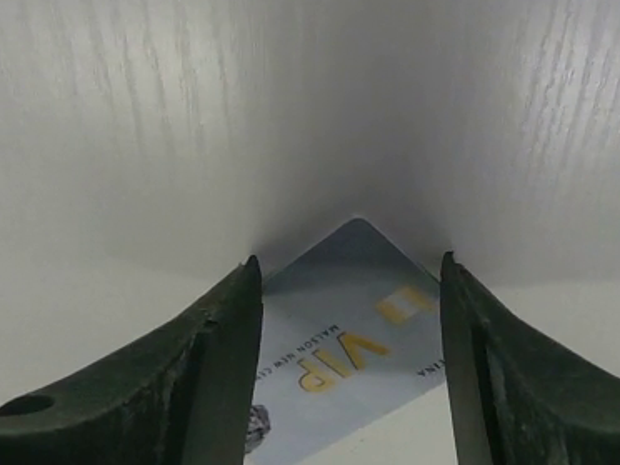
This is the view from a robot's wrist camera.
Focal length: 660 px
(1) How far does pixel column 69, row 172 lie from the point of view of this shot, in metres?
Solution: The depth is 0.140 m.
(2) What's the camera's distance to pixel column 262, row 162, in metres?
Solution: I'd say 0.133 m.
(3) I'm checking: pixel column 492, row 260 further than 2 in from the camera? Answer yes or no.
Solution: Yes
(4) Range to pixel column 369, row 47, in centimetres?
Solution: Somewhere near 11.5 cm.
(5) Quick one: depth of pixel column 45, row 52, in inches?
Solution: I'd say 4.9 in.
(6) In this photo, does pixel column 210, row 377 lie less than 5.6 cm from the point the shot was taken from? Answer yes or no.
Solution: No
